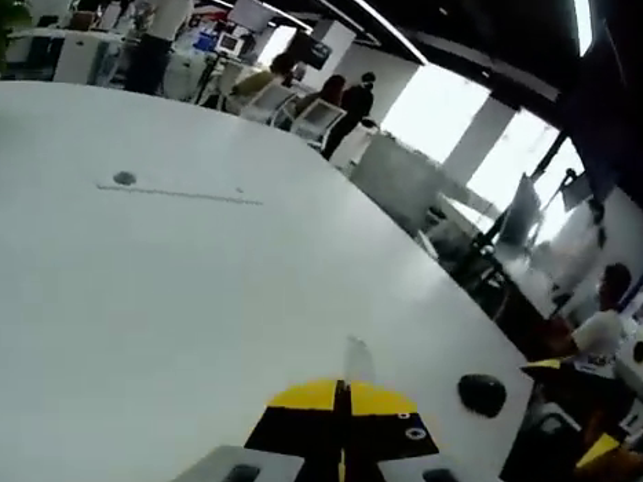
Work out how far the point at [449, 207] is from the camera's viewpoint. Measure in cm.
197.2 cm

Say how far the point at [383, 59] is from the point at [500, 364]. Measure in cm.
646.7 cm

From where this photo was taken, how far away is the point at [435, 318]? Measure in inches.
19.0 in

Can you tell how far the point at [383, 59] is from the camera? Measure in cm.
531.4 cm

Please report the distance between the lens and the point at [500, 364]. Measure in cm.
45.5 cm

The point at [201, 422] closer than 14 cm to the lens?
no

